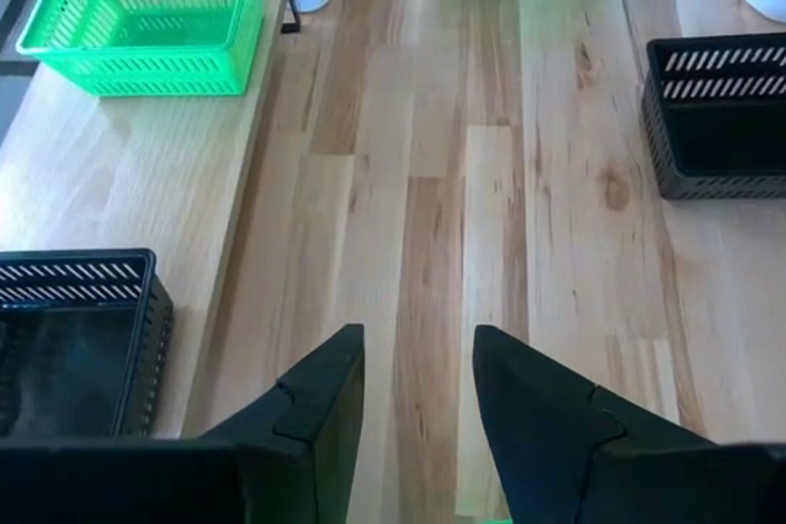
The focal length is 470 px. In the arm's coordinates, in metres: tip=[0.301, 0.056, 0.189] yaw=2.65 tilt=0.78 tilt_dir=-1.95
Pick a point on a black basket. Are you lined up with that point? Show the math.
Black basket: at (745, 93)
Going straight down, the gripper lands at: (438, 430)
Error right in the image ≈ 0.242 m
Error up in the image ≈ 0.236 m
Image right, in the arm's axes = (cos(yaw), sin(yaw)) = (cos(2.65), sin(2.65)) = (-0.882, 0.472)
Image up, in the arm's axes = (-sin(yaw), cos(yaw)) = (-0.472, -0.882)
Move = error right · image right + error up · image up = 0.242 · (-0.882, 0.472) + 0.236 · (-0.472, -0.882) = (-0.325, -0.094) m
New position = tip + move = (0.301, 0.056) + (-0.325, -0.094) = (-0.024, -0.038) m
Distance to move = √((-0.325)² + (-0.094)²) = 0.338 m
Lined up (within 0.02 m)? 0.338 ≥ 0.02, so no
